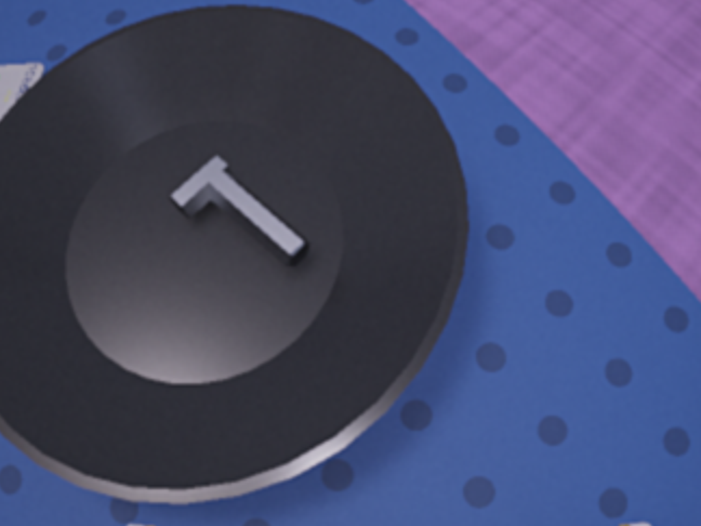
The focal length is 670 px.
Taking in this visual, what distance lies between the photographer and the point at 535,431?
0.553 ft

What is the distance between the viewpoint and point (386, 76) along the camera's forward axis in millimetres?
190

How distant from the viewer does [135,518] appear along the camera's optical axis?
0.533 ft

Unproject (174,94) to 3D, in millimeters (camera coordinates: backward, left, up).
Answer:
(-206, 57, 54)

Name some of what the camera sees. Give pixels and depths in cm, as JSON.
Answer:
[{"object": "hex key", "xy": [241, 211], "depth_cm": 18.4}, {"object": "plate", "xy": [195, 306], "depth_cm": 18.2}]

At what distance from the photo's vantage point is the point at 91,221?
0.636ft

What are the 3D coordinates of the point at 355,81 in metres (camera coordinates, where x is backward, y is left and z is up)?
(-0.195, -0.001, 0.054)

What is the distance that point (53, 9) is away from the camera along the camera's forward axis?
23.9cm

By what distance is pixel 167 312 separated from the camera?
0.595 ft

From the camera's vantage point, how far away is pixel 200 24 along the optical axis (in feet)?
0.665

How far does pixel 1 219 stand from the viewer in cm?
18.3
